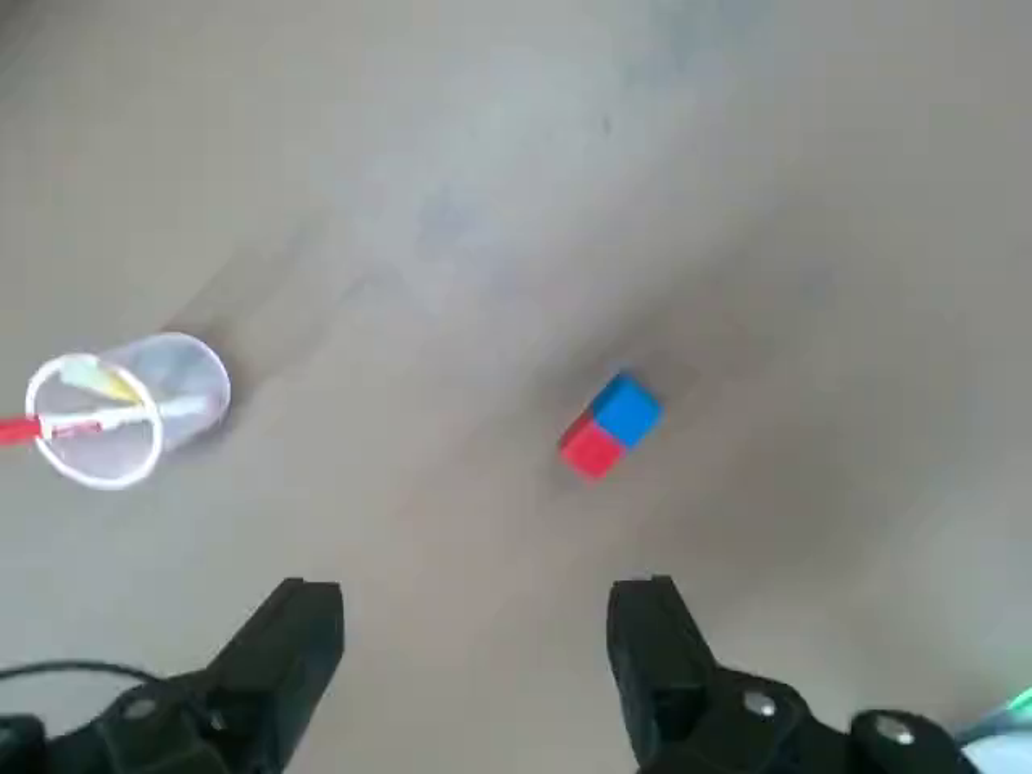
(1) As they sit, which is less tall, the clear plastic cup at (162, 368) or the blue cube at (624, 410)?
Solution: the blue cube
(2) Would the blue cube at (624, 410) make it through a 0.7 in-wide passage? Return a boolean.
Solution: false
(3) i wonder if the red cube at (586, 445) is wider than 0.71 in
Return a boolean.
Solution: true
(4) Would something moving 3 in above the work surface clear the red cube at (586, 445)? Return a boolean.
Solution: true
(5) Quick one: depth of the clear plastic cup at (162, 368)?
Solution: 17 in
